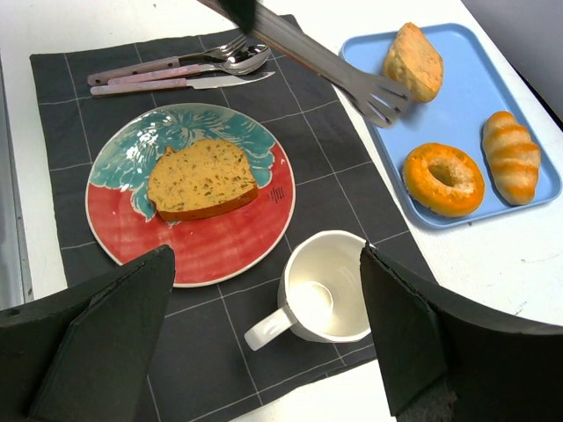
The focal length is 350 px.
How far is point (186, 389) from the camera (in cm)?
31.2
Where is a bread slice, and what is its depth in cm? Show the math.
Pixel: (204, 180)
Opposite edges: (147, 190), (250, 169)
Span in the image = sqrt((250 - 147)^2 + (190 - 169)^2) = 105 px
True span ≈ 10.8 cm
Depth = focal length * true span / span in the image = 350 * 10.8 / 105 = 36.0 cm
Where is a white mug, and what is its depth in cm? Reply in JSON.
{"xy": [321, 303], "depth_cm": 34.8}
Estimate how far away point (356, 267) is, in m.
0.30
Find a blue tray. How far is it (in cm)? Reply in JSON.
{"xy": [473, 91], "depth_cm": 49.3}
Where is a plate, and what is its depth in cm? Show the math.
Pixel: (215, 248)
Opposite edges: (98, 156), (284, 230)
Span in the image = sqrt((284 - 98)^2 + (230 - 156)^2) = 200 px
True span ≈ 21.4 cm
Depth = focal length * true span / span in the image = 350 * 21.4 / 200 = 37.4 cm
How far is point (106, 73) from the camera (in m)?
0.43
